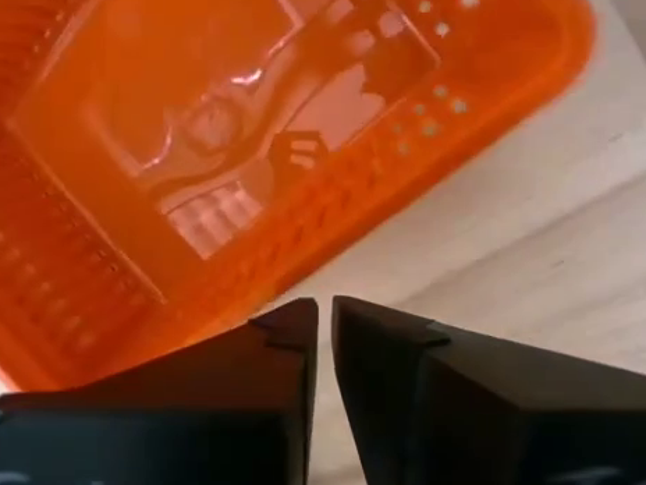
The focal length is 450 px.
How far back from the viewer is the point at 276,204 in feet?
0.507

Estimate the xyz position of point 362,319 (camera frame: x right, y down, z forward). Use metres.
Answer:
(0.007, 0.015, 0.087)

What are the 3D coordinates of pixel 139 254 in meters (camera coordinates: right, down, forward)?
(-0.072, 0.005, 0.171)

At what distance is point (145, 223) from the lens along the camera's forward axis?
0.547ft

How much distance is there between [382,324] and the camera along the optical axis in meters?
0.081

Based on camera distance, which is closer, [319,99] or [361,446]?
[361,446]

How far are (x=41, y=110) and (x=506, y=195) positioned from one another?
0.167m

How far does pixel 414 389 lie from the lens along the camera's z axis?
0.064 meters

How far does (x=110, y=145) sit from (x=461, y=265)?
0.429ft

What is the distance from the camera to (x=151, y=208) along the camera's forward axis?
0.164 m

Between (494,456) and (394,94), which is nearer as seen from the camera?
(494,456)

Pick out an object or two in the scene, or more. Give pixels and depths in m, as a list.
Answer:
- orange basket (177,156): 0.157 m

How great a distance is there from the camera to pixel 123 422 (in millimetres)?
33

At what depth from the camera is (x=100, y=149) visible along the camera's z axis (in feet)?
0.529

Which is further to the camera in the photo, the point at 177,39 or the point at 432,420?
the point at 177,39

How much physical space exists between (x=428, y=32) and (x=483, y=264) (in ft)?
0.235

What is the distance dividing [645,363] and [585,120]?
0.254ft

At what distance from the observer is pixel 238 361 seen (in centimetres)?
6.3
